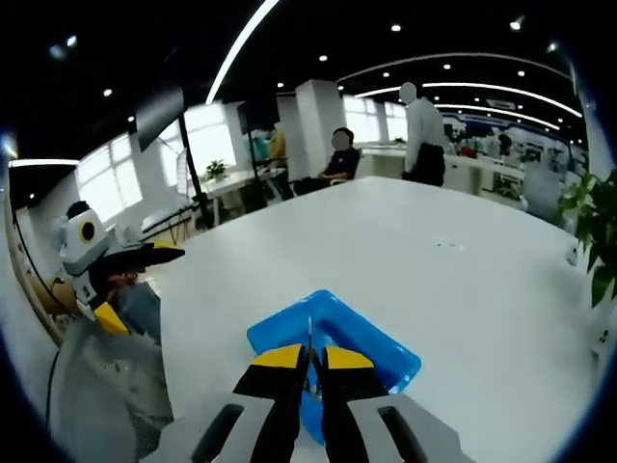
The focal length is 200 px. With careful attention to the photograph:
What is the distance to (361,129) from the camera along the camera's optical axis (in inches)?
188.88

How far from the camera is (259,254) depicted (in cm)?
50.0

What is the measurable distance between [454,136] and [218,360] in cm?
584.7

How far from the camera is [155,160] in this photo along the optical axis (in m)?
2.899

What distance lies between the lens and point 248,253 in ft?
1.684

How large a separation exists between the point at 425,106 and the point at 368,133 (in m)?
4.454

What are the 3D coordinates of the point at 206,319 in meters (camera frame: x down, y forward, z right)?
(0.130, 0.316, -0.187)

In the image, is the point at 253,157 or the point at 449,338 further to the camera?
the point at 253,157

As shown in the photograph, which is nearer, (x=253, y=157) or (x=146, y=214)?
(x=253, y=157)

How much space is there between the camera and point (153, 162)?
2889 mm

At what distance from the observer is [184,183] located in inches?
28.58

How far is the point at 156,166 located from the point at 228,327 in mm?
4327

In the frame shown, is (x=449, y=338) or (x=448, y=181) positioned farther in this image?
(x=448, y=181)

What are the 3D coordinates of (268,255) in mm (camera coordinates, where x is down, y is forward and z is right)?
(19, 489, -104)

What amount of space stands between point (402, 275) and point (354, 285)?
0.094 metres

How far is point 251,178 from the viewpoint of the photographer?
204.1 centimetres

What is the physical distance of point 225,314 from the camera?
324mm
